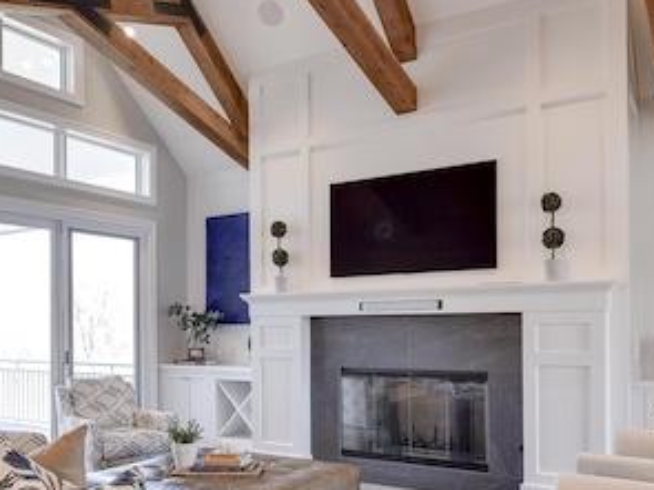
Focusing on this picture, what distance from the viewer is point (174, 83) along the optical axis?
19.5 feet

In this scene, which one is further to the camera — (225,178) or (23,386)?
(225,178)

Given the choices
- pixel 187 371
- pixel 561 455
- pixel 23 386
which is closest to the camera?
pixel 561 455

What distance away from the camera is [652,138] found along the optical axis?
558 centimetres

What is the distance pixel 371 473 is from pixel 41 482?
13.7ft

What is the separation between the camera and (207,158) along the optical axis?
24.4ft

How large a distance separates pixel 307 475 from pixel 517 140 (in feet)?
9.66

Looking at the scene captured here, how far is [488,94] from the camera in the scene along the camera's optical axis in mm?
5313

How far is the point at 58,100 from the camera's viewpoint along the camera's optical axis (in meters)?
6.38

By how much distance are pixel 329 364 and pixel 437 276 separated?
1191 mm

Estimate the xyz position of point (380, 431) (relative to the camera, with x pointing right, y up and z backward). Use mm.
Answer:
(431, -1551, -5562)

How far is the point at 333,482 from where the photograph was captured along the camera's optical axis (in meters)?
3.60

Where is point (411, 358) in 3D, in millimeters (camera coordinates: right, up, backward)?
(652, -907, -5392)

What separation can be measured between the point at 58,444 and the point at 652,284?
469 centimetres

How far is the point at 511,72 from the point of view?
5.25 m

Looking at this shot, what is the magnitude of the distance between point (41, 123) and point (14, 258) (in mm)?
1279

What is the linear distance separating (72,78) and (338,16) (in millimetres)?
3089

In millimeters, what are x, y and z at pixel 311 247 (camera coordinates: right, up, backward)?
(-149, -39, -5927)

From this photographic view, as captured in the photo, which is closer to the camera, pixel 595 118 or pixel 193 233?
pixel 595 118

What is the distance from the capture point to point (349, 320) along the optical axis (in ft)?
18.7

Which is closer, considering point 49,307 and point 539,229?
point 539,229

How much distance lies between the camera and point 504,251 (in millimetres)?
5168

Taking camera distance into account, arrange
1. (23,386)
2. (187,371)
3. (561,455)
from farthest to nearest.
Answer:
(187,371) → (23,386) → (561,455)
